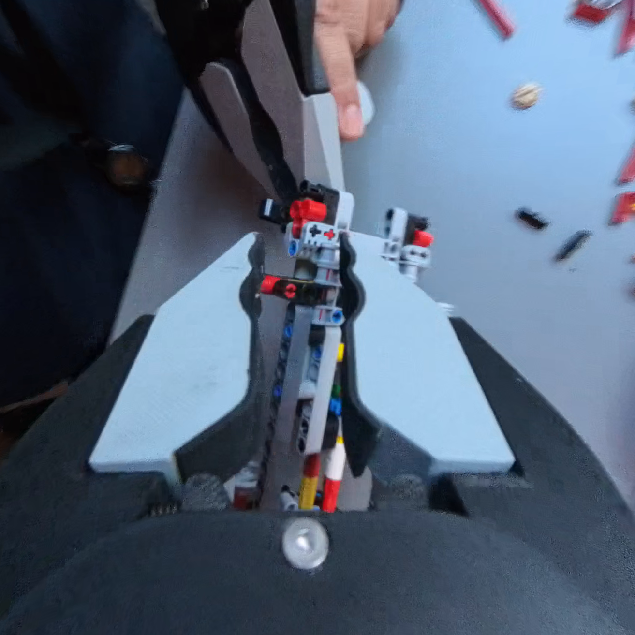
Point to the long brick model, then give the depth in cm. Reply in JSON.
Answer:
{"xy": [312, 363], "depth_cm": 15.8}

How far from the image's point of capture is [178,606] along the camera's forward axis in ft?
0.16

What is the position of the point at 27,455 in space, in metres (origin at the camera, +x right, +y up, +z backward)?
(-0.048, -0.022, -0.065)

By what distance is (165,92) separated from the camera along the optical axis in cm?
27.0

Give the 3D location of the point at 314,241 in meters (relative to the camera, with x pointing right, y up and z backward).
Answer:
(-0.001, 0.031, -0.148)

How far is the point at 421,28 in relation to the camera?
0.21m

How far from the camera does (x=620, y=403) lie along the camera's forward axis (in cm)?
20.2

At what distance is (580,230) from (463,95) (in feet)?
0.32

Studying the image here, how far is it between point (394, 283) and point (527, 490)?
57mm

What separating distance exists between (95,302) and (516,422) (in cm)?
29.3

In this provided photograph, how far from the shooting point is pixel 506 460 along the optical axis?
68 mm

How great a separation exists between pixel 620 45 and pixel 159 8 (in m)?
0.23

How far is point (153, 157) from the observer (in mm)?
276

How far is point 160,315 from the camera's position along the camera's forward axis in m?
0.09

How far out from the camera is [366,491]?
0.24m
